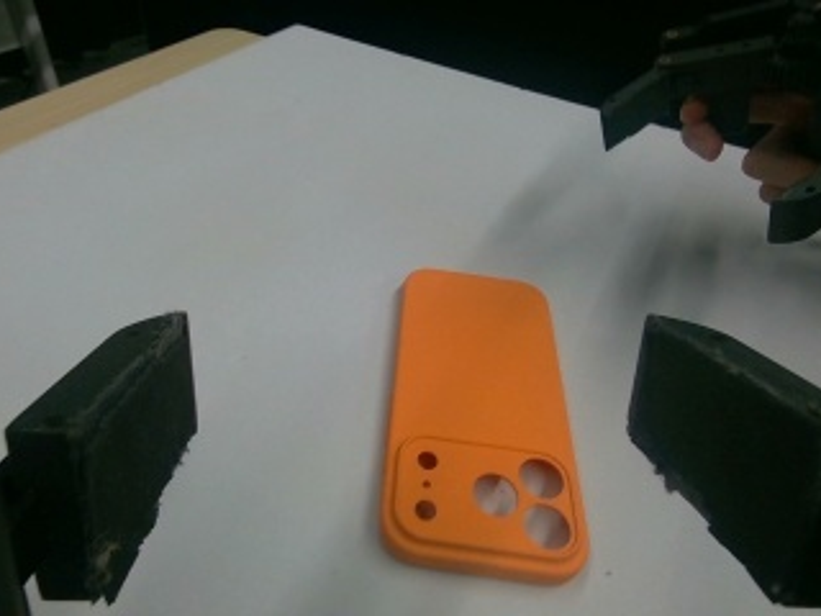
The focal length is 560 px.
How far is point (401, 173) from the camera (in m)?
0.385
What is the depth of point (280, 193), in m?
0.356
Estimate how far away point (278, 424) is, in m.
0.235
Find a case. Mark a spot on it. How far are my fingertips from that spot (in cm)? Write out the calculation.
Where the fingertips would meet: at (411, 345), depth ~ 11.4 cm
Case: at (481, 424), depth ~ 22.8 cm
Ahead = object depth - fingertip depth = 22.8 - 11.4 = 11.4 cm
Right of the fingertips ~ 3.8 cm
Down from the fingertips ~ 4.0 cm
Distance = sqrt(ahead**2 + right**2 + down**2) = sqrt(11.4**2 + 3.8**2 + 4.0**2) = 12.7 cm
